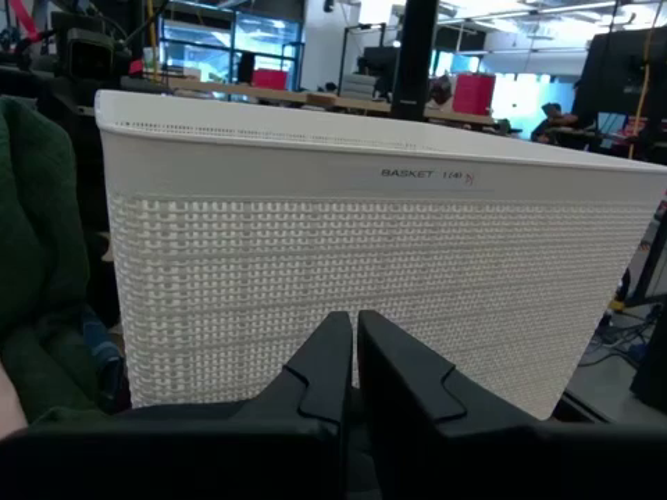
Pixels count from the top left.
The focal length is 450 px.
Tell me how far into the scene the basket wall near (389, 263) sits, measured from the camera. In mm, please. 226 mm
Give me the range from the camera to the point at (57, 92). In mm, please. 459 mm
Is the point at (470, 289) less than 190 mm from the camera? no
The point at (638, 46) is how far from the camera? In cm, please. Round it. 235 cm
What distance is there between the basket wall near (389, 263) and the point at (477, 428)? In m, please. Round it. 0.17 m
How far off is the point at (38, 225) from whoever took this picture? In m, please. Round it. 0.28 m
